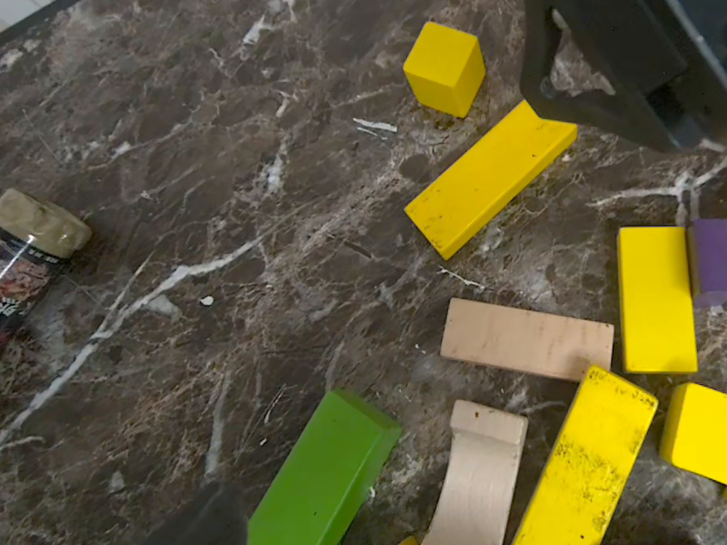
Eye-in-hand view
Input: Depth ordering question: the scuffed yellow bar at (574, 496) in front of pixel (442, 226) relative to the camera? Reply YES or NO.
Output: YES
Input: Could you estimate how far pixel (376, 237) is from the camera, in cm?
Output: Its depth is about 28.6 cm.
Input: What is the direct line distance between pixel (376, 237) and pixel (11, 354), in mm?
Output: Around 193 mm.
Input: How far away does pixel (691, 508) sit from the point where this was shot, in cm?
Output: Estimated at 21.0 cm.
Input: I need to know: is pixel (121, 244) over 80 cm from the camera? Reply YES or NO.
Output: NO
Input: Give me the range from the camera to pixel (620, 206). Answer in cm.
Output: Approximately 24.5 cm.
